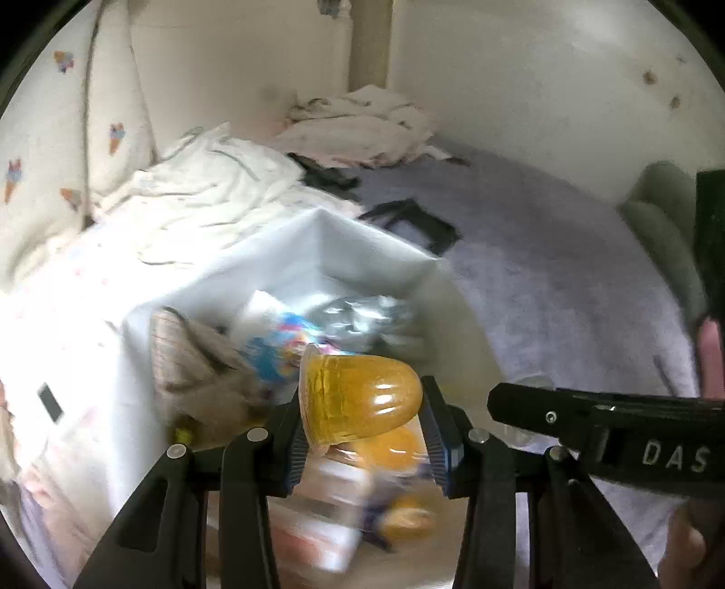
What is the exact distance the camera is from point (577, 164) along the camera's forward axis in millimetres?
792

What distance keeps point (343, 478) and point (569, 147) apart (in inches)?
50.38

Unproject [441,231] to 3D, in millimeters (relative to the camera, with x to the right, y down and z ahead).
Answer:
(120, -126, 434)

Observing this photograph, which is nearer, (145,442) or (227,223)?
(145,442)

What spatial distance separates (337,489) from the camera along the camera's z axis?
15.0cm

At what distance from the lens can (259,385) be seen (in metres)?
0.179

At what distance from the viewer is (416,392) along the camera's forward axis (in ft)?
0.339

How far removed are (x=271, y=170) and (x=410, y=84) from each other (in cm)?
89.4

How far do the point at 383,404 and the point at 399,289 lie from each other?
154 mm

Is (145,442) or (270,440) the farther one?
(145,442)

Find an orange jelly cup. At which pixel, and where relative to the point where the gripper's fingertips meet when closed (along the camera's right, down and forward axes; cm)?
(358, 399), offset (-0.3, -0.3, -3.6)

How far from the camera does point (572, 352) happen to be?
326mm

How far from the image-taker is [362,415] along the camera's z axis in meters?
0.093

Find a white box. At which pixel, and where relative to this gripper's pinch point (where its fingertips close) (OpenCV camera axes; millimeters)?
(317, 244), offset (-44, -91, 107)

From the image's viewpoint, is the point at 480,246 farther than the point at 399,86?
No

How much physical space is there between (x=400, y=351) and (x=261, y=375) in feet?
0.393

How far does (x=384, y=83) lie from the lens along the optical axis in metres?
0.862

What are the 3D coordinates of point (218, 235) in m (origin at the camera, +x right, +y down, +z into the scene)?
(-0.192, -0.094, 0.313)

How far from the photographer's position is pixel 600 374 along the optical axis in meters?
0.304
